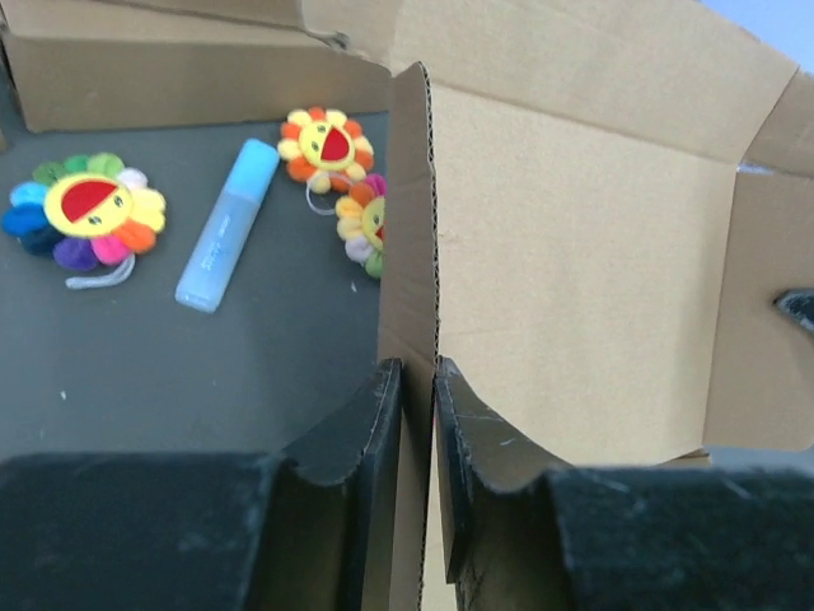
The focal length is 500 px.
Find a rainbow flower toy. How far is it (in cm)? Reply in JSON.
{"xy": [89, 213], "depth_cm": 25.0}
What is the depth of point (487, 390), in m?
0.208
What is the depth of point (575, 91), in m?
0.211
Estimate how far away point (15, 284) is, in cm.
23.9
